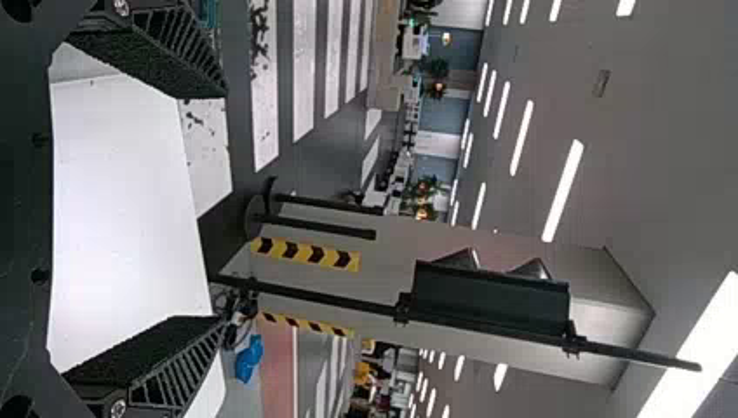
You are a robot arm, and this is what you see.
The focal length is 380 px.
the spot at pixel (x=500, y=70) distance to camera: 931 cm
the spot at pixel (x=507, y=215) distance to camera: 644 cm
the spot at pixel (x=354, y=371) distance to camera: 1053 cm
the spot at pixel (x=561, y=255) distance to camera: 288 cm
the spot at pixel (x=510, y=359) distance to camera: 270 cm
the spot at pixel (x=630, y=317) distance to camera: 237 cm
